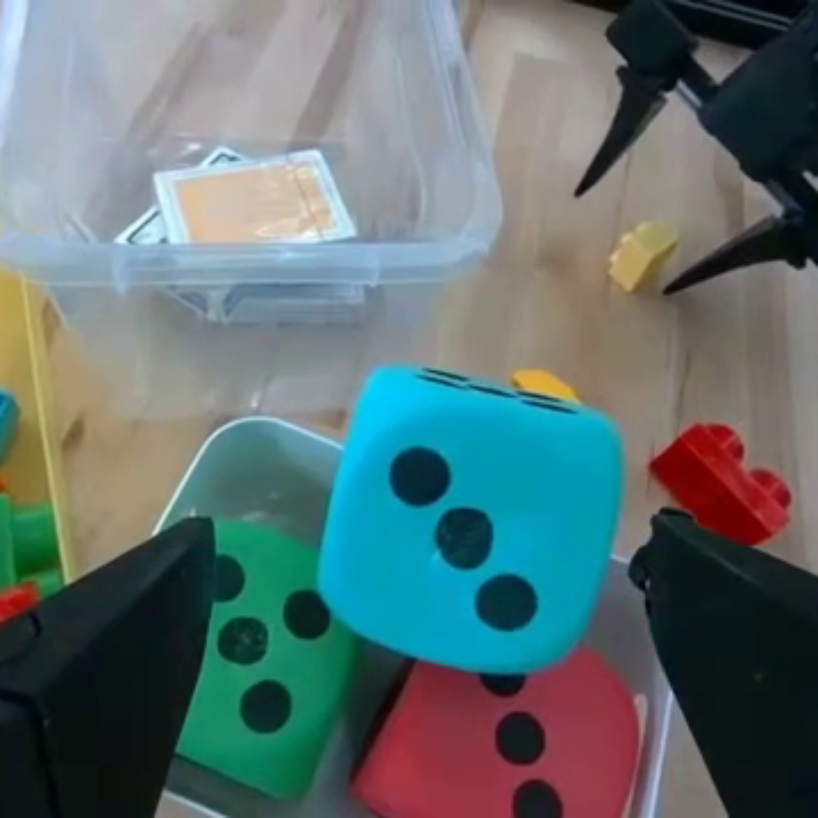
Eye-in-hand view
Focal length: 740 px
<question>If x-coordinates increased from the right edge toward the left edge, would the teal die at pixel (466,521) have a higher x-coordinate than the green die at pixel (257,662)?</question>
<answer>no</answer>
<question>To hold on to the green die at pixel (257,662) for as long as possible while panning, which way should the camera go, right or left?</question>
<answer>left</answer>
